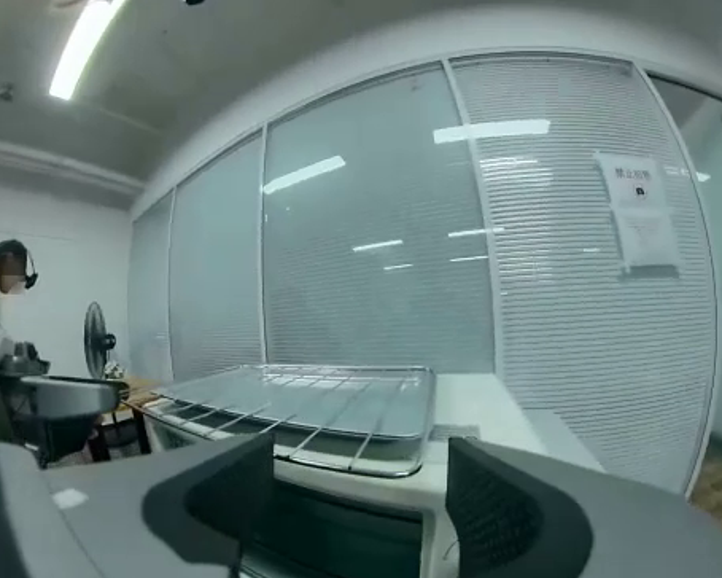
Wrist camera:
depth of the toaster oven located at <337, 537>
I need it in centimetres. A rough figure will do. 28
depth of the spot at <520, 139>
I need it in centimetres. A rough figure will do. 80
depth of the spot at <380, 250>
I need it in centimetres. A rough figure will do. 97
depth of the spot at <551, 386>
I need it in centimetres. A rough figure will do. 66
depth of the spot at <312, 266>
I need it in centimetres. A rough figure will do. 110
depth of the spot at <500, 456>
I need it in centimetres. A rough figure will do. 6
